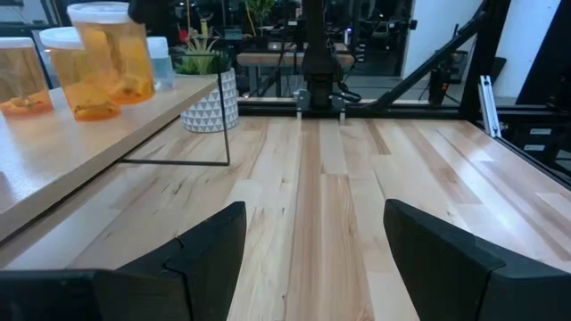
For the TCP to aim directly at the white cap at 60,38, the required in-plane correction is 19.9 cm to the left and 7.2 cm up.
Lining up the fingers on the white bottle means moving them 16.7 cm to the left and 4.1 cm up.
